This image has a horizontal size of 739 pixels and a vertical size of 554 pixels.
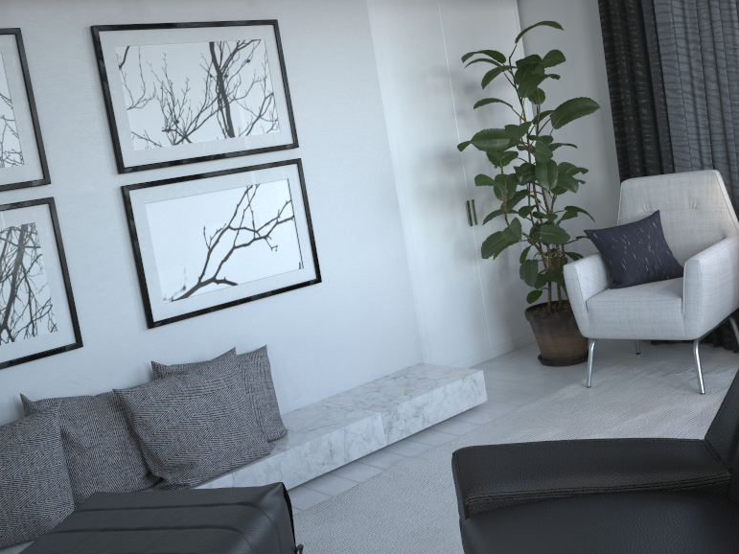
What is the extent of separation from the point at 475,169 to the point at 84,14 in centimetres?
212

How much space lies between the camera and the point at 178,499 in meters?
2.07

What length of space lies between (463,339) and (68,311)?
2.05m

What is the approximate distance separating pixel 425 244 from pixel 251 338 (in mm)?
1117

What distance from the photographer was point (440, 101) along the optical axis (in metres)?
4.15

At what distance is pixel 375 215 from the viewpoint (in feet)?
12.3

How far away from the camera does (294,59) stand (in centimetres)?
347

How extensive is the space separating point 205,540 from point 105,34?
6.22 ft

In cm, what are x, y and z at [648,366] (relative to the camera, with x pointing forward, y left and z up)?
(382, -123, -39)

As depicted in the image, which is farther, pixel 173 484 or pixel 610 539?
pixel 173 484

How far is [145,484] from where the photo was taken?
280cm

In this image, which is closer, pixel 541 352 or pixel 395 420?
pixel 395 420

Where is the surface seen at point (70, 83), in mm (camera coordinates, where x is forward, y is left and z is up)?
(2868, 1030, 665)

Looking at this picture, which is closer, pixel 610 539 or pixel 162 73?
pixel 610 539

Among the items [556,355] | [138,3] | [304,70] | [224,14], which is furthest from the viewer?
[556,355]

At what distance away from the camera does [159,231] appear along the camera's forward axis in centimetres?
307

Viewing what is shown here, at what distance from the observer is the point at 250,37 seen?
3313mm

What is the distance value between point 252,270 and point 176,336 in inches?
15.8

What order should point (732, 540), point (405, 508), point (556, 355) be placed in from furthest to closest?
point (556, 355) > point (405, 508) > point (732, 540)

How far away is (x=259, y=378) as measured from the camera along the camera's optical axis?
3170 mm

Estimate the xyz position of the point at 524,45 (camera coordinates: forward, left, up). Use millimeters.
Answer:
(4550, -832, 1242)

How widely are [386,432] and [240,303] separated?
2.47ft

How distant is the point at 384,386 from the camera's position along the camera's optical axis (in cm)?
361
